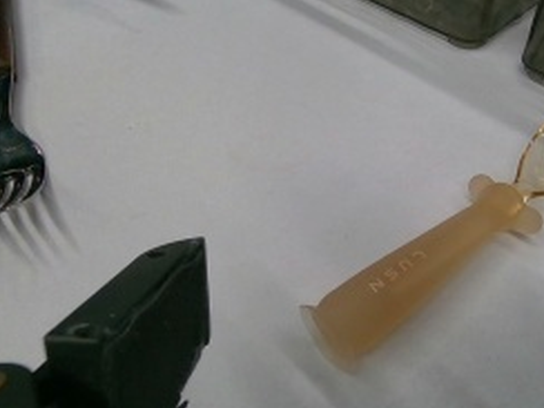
Please tell me the depth of the desk at pixel (266, 94) as seen from the camera. Answer in m.
around 0.209 metres
Does the gap between the lens and the translucent amber spoon at pixel (455, 241) exceed 0.08 metres? Yes or no?
yes
Let me know the depth of the fork at pixel (1, 128). Answer in m.
around 0.211 metres
Which has the larger distance to the camera, pixel (284, 7) or pixel (420, 357)?
pixel (284, 7)
